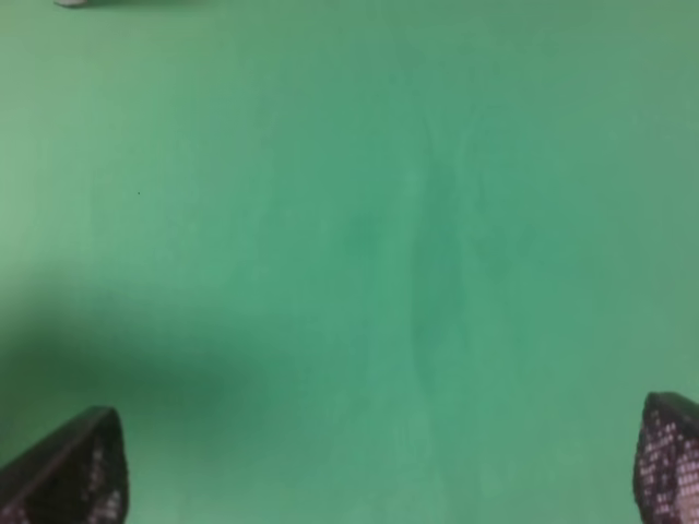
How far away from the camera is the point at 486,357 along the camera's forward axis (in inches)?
14.52

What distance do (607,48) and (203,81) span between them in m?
0.279

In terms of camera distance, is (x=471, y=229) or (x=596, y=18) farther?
(x=596, y=18)

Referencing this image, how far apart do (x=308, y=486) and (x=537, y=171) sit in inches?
9.12

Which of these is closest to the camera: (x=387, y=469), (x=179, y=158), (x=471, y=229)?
(x=387, y=469)

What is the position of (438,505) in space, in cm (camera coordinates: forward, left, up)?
(34.0, -4.5, -12.3)

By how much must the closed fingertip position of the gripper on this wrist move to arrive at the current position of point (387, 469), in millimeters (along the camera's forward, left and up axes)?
(230, -17, -78)

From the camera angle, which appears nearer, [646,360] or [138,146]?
[646,360]

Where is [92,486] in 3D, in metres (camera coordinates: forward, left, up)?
(0.114, 0.044, -0.038)

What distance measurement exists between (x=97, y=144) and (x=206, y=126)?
0.249 feet

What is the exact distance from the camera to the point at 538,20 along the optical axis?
46.9cm

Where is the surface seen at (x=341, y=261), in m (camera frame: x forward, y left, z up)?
(0.402, 0.006, 0.002)

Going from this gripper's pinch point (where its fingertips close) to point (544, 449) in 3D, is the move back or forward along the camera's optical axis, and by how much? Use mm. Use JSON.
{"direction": "forward", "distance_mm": 227}

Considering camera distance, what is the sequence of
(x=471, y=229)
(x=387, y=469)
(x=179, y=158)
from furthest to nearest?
(x=179, y=158), (x=471, y=229), (x=387, y=469)

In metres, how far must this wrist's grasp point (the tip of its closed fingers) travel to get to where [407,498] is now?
0.242

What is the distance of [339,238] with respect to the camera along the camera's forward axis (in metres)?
0.409

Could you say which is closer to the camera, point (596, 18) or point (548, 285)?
point (548, 285)

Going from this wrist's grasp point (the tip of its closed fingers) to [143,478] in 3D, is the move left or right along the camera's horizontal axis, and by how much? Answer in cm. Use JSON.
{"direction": "left", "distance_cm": 11.4}

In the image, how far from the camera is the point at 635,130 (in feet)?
1.385

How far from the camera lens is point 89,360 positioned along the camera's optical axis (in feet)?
1.292

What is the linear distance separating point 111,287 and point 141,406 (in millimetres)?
79

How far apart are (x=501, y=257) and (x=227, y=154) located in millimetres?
192

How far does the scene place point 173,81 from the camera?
0.477 meters

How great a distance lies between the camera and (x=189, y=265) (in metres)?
0.413

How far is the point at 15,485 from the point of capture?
9.5cm

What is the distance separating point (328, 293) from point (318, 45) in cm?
19.4

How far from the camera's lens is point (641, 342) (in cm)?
36.5
